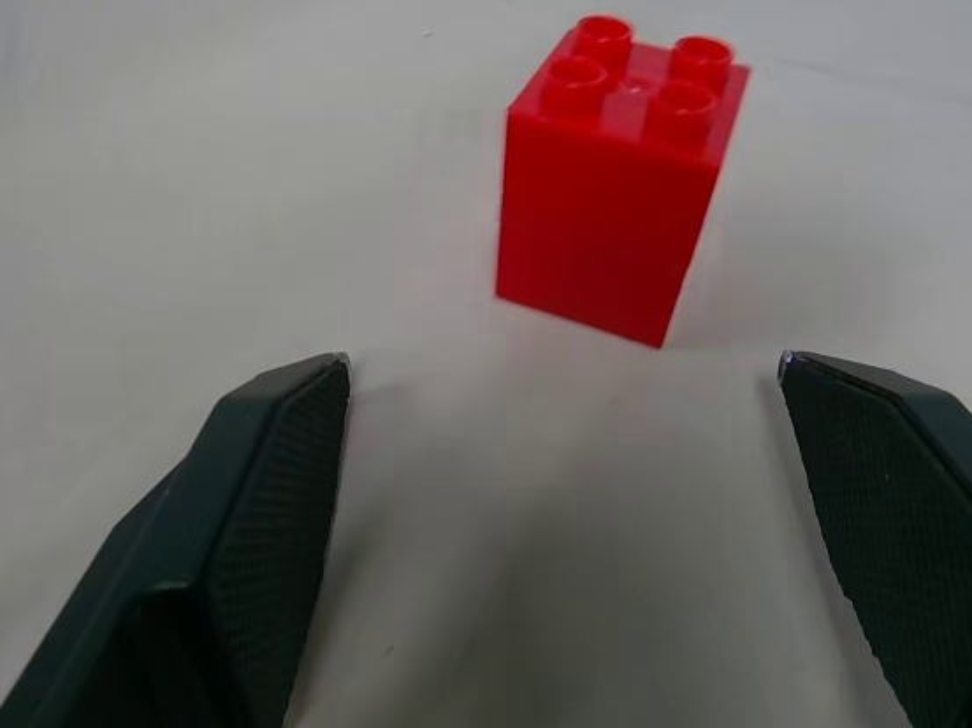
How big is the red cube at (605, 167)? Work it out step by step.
Actual size ≈ 4.4 cm
Endpoints: (558, 313), (645, 45)
Size in pixels = √((645 − 558)² + (313 − 45)²) = 282 px
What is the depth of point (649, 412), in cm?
10.5
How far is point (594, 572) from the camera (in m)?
0.087
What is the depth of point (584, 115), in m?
0.095
